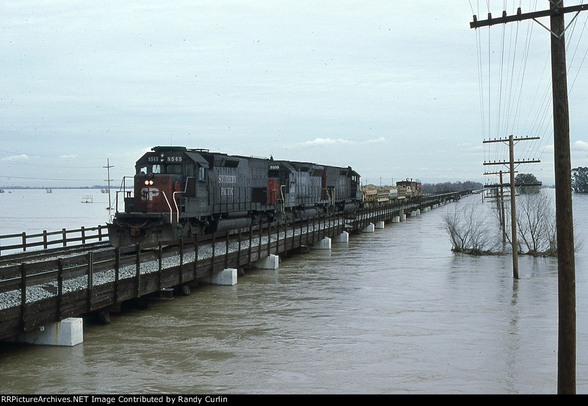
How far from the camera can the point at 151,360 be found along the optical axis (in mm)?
12625

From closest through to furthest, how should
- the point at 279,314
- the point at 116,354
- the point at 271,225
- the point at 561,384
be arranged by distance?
1. the point at 561,384
2. the point at 116,354
3. the point at 279,314
4. the point at 271,225

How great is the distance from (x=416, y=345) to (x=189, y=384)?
5910mm

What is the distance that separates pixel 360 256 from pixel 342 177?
1714cm

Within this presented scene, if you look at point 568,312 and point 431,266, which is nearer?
point 568,312

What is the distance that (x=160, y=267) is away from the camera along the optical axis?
56.2ft

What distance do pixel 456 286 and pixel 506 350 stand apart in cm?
1022

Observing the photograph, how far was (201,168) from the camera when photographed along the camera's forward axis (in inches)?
887

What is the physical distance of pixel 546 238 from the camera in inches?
1718

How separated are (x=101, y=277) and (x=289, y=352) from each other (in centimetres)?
562

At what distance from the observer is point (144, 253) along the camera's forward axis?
16.9 metres

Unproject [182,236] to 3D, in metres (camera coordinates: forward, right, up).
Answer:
(22.25, -4.21, -1.27)

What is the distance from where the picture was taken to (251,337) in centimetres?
1475

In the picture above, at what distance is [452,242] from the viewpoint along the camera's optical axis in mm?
41344

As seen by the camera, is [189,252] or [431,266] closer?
[189,252]

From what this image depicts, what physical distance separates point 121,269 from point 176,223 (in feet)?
15.6

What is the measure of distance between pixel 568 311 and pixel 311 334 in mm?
7446

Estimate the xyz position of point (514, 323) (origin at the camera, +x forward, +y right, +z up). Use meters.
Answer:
(17.19, 6.47, -3.52)

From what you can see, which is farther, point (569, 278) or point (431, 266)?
point (431, 266)

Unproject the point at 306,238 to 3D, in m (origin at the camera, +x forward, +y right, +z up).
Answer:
(32.19, 0.71, -1.94)

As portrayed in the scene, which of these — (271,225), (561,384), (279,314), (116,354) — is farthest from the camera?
(271,225)

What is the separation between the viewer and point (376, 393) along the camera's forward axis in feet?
36.1

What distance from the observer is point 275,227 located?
29.9 metres
